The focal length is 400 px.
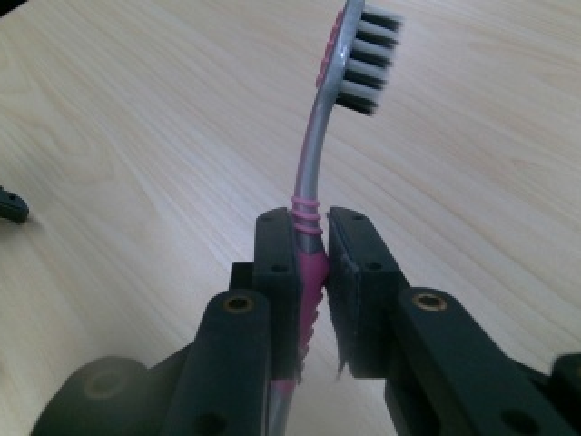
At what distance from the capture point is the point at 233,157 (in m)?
0.251

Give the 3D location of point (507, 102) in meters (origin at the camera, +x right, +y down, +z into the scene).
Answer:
(0.135, -0.072, 0.250)

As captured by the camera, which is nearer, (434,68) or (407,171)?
(407,171)

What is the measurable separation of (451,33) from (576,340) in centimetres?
21.2

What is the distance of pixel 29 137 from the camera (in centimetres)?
27.8

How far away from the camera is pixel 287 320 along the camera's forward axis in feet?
0.258

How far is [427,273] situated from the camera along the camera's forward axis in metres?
0.205

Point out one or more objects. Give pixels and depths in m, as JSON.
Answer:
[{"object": "black-and-white bristles", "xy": [365, 59], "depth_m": 0.103}, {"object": "toothbrush", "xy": [309, 195], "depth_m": 0.101}]

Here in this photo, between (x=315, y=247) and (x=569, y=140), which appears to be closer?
(x=315, y=247)

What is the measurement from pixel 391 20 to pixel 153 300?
17.6 cm

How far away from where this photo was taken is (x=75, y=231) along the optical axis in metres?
0.236

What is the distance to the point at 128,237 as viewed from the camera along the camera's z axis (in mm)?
231

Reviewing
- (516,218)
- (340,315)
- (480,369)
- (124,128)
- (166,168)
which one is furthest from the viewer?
(124,128)

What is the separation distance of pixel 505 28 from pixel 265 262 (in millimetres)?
290

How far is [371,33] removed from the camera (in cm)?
10.0

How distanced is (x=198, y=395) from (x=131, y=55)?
32.0 cm

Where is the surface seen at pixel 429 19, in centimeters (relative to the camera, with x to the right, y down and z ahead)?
(10.2, -14.6, 29.2)

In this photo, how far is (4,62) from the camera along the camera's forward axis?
0.323 m
